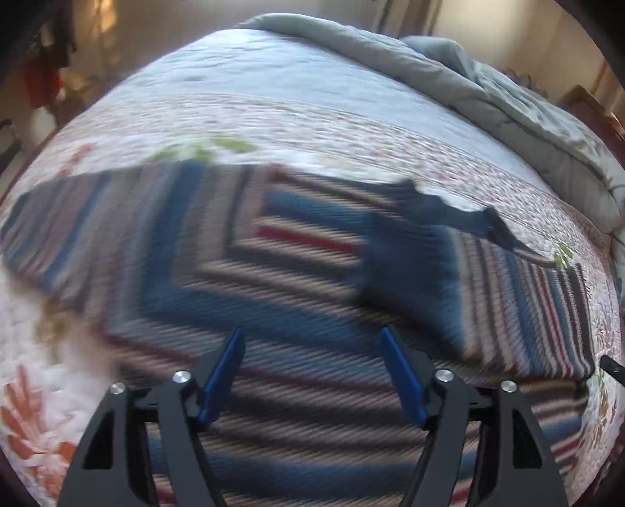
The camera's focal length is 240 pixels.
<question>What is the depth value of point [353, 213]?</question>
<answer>19.7 cm</answer>
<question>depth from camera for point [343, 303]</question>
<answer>15.5 cm</answer>
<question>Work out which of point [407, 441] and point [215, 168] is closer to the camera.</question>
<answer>Point [407, 441]</answer>
